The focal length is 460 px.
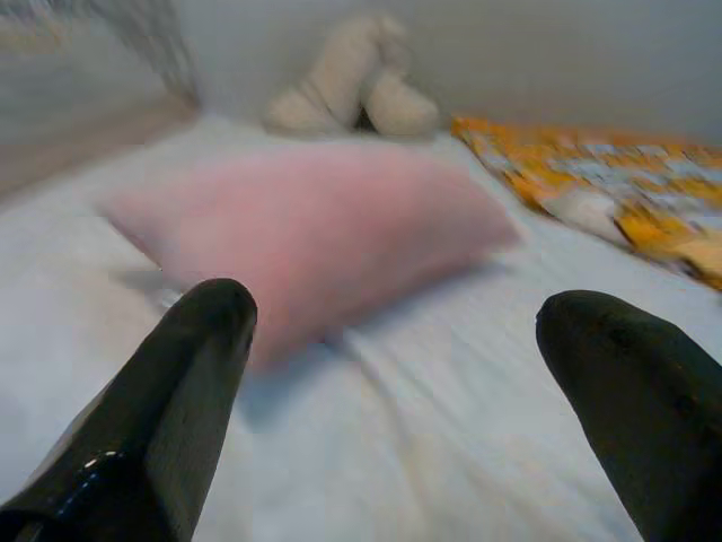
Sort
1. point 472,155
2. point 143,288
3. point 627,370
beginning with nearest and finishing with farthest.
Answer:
point 627,370 → point 143,288 → point 472,155

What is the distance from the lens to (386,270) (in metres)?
0.421

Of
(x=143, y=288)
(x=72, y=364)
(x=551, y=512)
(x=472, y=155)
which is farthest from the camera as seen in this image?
(x=472, y=155)

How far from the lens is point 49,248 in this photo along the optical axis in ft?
1.875

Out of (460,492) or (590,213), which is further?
(590,213)

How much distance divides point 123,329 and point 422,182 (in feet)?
1.062

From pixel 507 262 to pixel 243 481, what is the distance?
44.0cm

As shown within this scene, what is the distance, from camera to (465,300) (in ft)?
1.721

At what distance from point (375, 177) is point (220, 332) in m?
0.369

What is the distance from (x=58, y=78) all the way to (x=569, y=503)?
106.4 cm

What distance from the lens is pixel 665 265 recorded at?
65.4 centimetres

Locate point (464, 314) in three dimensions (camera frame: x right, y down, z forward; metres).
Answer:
(0.114, 0.048, 0.501)

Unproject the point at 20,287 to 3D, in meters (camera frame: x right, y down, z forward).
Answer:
(-0.357, 0.018, 0.490)

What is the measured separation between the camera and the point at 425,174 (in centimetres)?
47.9

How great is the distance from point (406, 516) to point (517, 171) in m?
0.850

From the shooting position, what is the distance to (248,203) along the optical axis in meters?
0.386

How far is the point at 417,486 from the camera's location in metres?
0.335

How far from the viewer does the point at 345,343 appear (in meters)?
0.432

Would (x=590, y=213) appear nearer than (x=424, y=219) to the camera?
No

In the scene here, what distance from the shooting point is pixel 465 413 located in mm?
379

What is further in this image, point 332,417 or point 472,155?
point 472,155

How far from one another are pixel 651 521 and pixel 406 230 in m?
0.368

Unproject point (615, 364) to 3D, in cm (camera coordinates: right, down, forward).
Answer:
(4.3, 1.6, 7.8)
